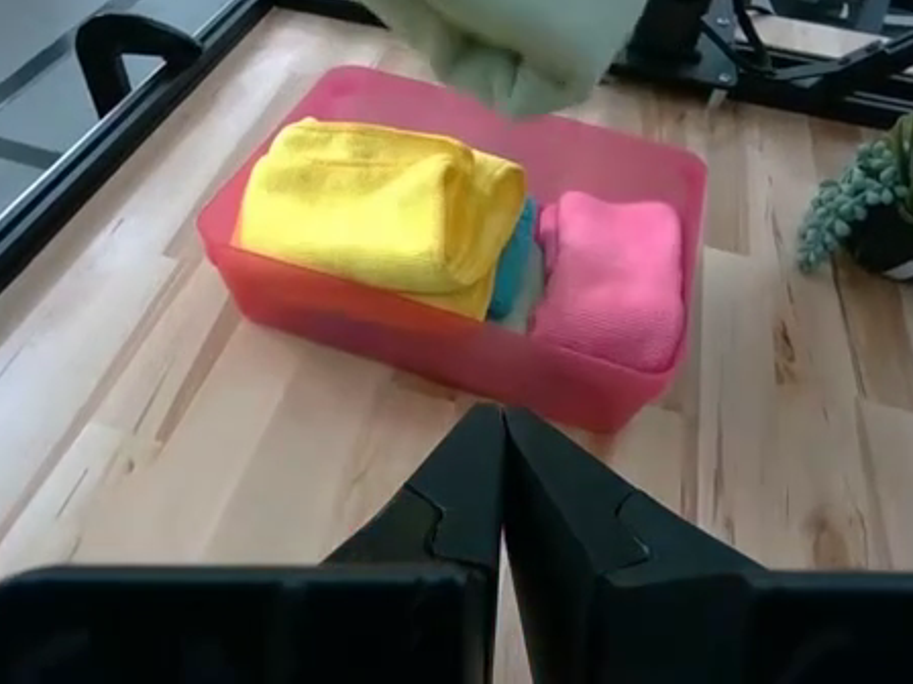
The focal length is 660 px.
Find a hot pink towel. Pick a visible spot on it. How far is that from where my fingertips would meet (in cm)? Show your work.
Where the fingertips would meet: at (512, 439), depth: about 11.0 cm
Hot pink towel: at (612, 316), depth: about 32.3 cm
Forward = object depth - fingertip depth = 32.3 - 11.0 = 21.3 cm
Right of the fingertips: about 6.9 cm
Down from the fingertips: about -2.3 cm
Distance = sqrt(forward^2 + right^2 + down^2) = sqrt(21.3^2 + 6.9^2 + (-2.3)^2) = 22.5 cm
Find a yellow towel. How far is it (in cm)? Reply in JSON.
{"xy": [380, 206], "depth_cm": 32.2}
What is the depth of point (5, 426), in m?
0.329
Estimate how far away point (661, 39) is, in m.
0.558
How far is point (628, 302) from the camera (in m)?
0.329
